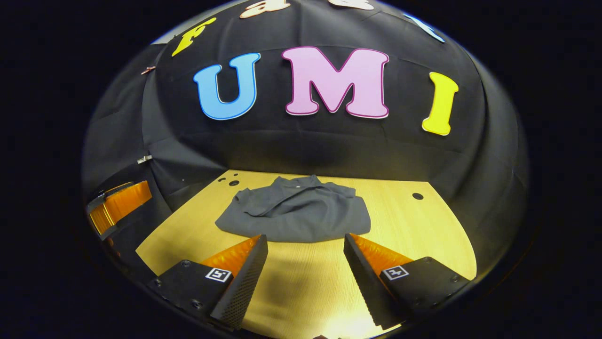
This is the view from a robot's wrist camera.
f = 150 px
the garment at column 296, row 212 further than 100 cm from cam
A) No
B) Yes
A) No
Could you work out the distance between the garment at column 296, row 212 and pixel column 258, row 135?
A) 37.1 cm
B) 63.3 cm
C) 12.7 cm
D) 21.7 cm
A) 37.1 cm
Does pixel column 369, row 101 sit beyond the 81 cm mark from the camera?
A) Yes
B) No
B) No
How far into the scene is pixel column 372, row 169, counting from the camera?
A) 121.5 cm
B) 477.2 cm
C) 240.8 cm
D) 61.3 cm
D) 61.3 cm
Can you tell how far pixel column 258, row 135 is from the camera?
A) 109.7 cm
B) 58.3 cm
B) 58.3 cm
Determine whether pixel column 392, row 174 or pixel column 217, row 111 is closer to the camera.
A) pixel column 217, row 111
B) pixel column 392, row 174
A) pixel column 217, row 111
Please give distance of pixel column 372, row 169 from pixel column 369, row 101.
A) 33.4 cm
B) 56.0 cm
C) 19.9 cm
A) 33.4 cm
